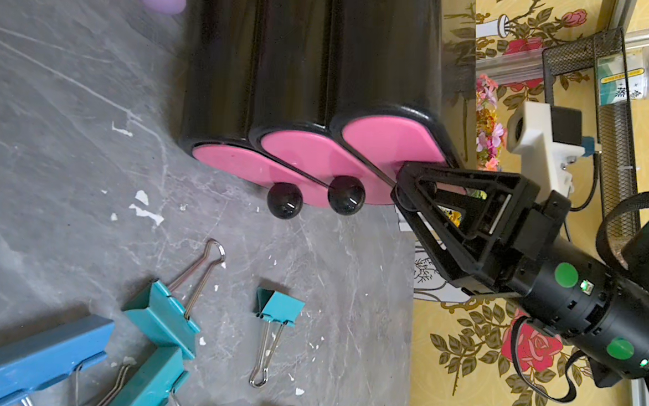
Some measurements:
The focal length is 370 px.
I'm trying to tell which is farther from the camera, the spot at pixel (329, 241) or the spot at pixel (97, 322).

the spot at pixel (329, 241)

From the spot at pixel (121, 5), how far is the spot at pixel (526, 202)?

27.6 centimetres

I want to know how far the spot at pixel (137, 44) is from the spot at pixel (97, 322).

16.1 centimetres

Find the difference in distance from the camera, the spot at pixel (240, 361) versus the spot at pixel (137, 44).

5.8 centimetres

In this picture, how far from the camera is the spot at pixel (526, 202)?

21.8 centimetres

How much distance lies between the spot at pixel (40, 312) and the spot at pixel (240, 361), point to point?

15.3 centimetres

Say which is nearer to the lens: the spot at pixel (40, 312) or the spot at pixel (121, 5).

the spot at pixel (40, 312)

